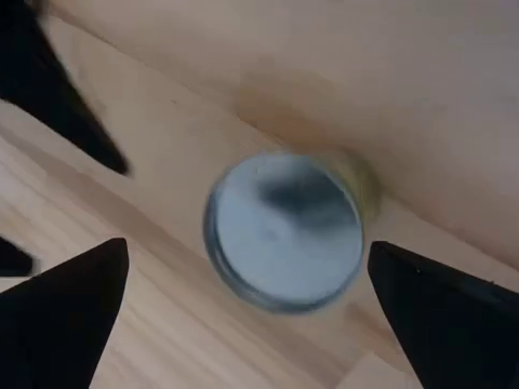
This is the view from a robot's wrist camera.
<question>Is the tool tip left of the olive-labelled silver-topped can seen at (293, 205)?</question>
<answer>Yep.</answer>
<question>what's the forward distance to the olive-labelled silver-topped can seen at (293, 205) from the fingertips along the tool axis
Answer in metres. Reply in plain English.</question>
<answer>The remaining forward travel before the fingers are even with the olive-labelled silver-topped can seen at (293, 205) is 0.035 m.</answer>
